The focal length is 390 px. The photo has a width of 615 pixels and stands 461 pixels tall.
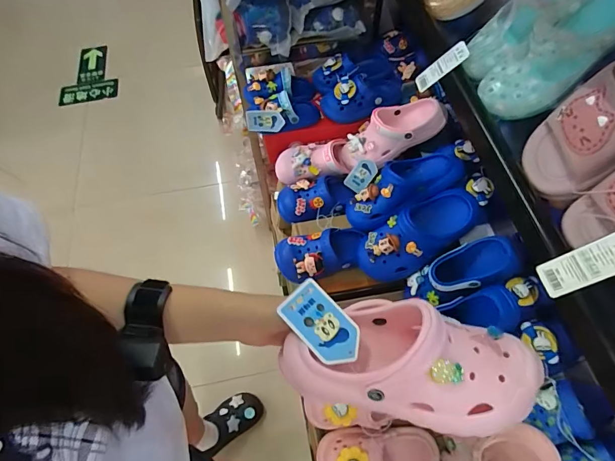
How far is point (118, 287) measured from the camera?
0.378 m

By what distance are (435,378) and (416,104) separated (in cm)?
61.4

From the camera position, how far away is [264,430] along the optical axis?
123.5cm

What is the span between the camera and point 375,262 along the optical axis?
2.310 feet

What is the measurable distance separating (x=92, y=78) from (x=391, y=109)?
1871mm

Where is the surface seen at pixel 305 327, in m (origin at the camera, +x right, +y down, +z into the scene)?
(-0.002, 0.089, 0.360)

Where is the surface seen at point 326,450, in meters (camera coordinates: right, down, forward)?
(0.029, 0.334, 0.593)

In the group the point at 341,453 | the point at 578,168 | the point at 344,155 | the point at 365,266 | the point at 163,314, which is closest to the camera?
the point at 163,314

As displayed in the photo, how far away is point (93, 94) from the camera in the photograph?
6.630 feet

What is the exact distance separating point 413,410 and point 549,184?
0.340 m

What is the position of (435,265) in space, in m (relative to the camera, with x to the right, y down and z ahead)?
(0.216, 0.060, 0.661)

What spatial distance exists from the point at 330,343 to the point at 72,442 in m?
0.206

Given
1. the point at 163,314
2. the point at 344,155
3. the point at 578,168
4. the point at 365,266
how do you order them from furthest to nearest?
the point at 344,155 → the point at 365,266 → the point at 578,168 → the point at 163,314

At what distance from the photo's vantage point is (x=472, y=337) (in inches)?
13.85

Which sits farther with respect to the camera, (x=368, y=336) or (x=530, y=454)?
(x=530, y=454)

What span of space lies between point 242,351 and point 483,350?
1.085 metres

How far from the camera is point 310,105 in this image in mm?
875

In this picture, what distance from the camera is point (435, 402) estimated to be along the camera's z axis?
32.7 centimetres

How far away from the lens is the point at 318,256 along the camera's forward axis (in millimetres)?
728

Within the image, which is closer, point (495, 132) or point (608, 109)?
point (608, 109)

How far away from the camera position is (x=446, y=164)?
734mm

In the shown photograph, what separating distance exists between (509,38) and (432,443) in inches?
24.46

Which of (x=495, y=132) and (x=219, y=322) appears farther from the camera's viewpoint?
(x=495, y=132)
